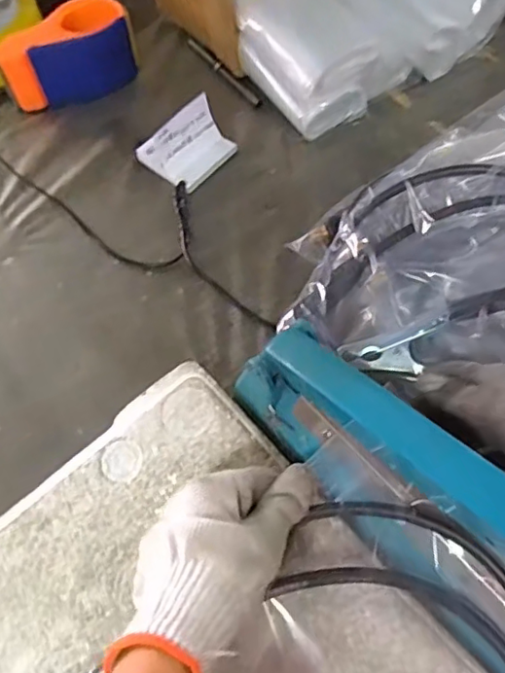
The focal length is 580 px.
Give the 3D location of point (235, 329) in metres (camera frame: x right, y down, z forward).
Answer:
(-0.015, -0.007, 0.525)

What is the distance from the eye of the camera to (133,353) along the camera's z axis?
0.521 meters

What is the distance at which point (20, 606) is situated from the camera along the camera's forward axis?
0.377 meters

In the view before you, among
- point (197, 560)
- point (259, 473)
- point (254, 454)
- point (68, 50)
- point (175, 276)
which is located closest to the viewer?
point (197, 560)

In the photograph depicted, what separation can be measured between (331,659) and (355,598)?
1.51 inches

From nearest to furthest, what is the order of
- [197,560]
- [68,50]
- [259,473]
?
[197,560] < [259,473] < [68,50]

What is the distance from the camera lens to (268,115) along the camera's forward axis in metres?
0.634

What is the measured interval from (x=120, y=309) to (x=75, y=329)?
4.5cm

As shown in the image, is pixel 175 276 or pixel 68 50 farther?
pixel 68 50

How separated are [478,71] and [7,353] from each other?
0.582m

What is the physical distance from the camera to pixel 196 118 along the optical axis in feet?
1.938

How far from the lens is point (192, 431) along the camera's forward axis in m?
0.421

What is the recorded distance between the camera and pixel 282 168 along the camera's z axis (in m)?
0.603

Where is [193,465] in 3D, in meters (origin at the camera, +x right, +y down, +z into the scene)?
(-0.042, 0.091, 0.410)

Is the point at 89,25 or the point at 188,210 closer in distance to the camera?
the point at 188,210

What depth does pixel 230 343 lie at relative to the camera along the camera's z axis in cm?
51.7

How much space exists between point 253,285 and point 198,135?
178 millimetres

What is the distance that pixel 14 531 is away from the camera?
0.398 m

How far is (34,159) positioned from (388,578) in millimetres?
542

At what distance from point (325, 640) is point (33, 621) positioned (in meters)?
0.186

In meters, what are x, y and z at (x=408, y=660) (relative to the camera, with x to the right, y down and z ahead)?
(0.094, 0.196, 0.349)

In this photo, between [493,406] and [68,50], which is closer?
[493,406]

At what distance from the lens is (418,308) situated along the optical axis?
46.4 cm
